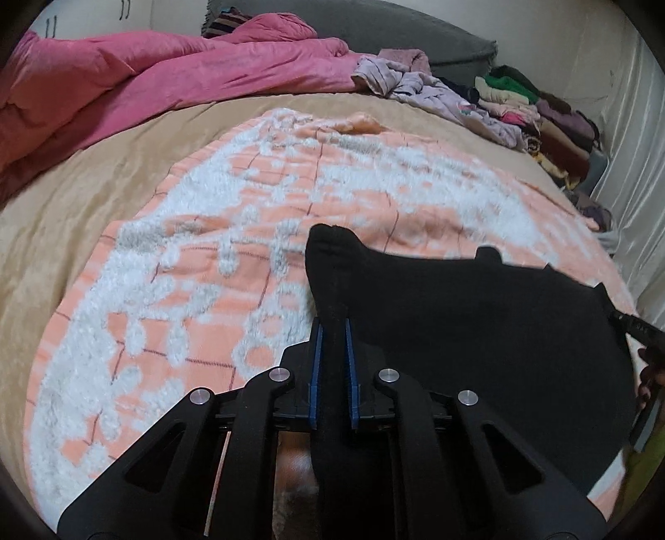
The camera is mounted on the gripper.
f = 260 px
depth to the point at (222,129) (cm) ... 33.7
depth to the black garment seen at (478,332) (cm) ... 13.7
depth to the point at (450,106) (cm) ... 67.0
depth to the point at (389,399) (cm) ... 6.5
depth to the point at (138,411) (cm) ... 9.3
